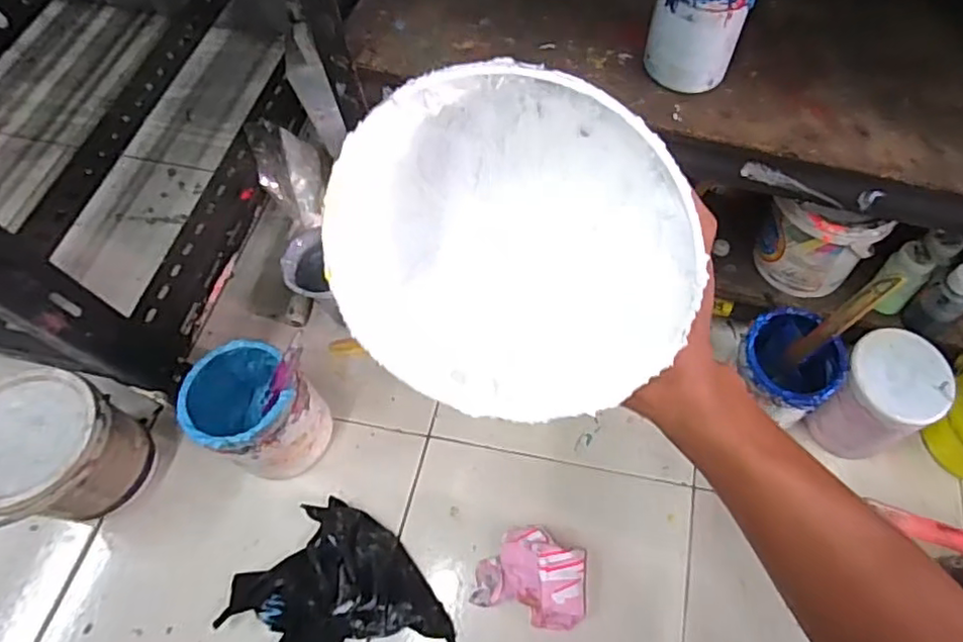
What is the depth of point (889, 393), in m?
0.612
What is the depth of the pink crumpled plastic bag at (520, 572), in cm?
60.6
